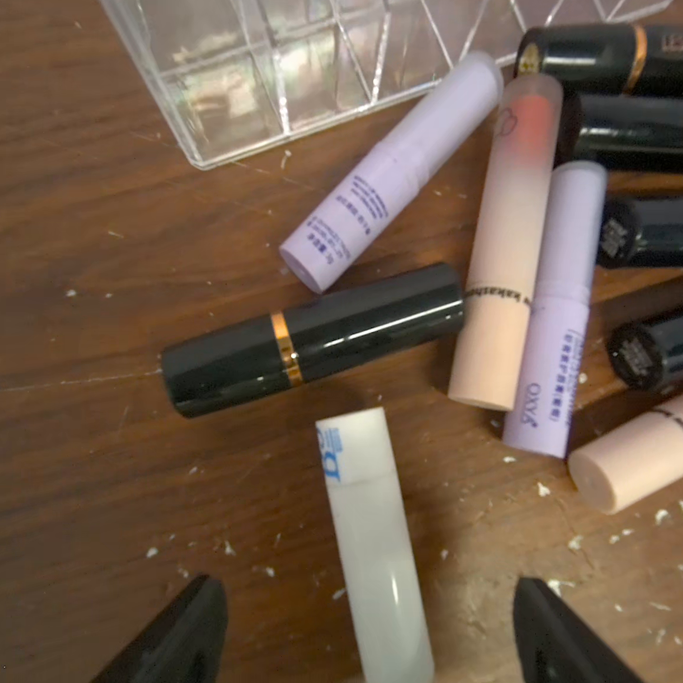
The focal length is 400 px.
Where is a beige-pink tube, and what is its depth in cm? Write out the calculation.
Location: (518, 179)
Opposite edges: (480, 406), (535, 74)
Span in pixels = sqrt((535 - 480)^2 + (406 - 74)^2) = 337 px
Physical span ≈ 9.8 cm
Depth = focal length * physical span / span in pixels = 400 * 9.8 / 337 = 11.6 cm
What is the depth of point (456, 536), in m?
0.12
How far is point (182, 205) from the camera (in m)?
0.12
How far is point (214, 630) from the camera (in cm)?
8.7
